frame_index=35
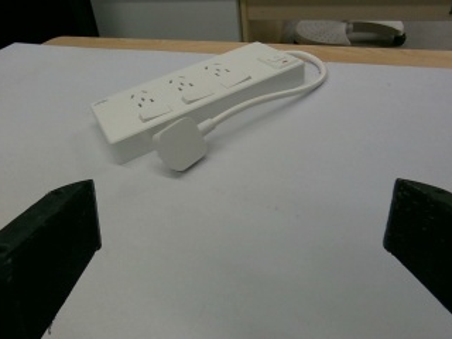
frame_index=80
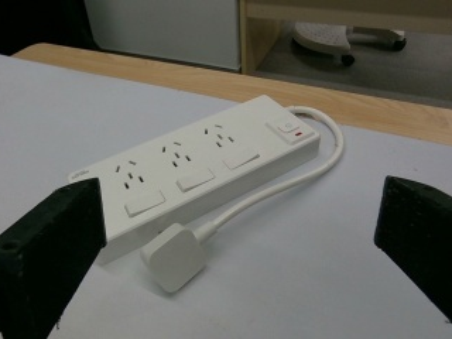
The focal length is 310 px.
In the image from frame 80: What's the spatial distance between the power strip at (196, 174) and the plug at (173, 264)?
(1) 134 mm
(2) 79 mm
2
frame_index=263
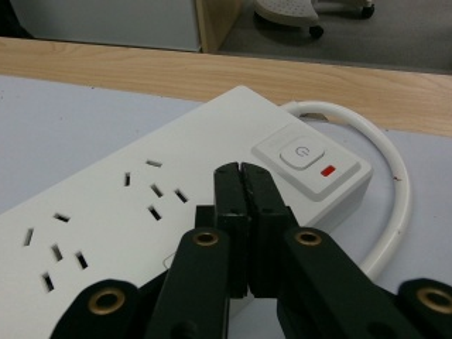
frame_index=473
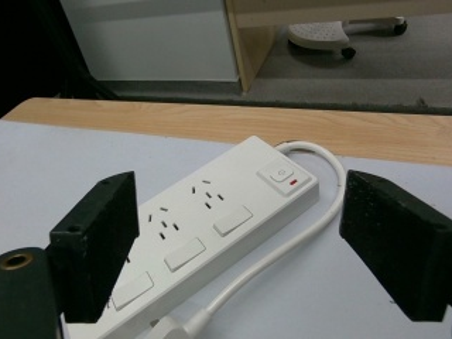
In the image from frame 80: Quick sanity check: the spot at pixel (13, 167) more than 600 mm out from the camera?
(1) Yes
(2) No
2
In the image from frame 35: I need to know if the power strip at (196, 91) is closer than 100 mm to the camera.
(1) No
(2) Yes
1
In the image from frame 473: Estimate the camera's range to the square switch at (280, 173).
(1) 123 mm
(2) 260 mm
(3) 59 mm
2
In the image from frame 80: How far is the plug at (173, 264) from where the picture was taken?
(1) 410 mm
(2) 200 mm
2
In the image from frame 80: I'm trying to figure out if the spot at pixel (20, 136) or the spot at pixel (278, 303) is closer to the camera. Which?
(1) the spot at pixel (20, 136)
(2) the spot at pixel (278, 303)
2
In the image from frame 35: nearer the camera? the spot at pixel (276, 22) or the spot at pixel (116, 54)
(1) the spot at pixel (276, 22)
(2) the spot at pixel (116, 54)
2
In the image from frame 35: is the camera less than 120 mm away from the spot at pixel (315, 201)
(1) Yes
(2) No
2
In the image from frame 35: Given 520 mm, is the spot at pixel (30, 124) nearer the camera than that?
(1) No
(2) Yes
2
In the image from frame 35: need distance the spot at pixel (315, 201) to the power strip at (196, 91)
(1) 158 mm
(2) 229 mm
1
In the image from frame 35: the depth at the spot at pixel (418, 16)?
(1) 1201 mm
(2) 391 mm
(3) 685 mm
1
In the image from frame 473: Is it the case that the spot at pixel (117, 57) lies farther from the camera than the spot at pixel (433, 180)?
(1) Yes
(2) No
1
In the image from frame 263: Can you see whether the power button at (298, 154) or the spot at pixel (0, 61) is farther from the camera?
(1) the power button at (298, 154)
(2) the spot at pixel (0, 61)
2
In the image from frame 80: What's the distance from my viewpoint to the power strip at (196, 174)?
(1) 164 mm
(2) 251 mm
2
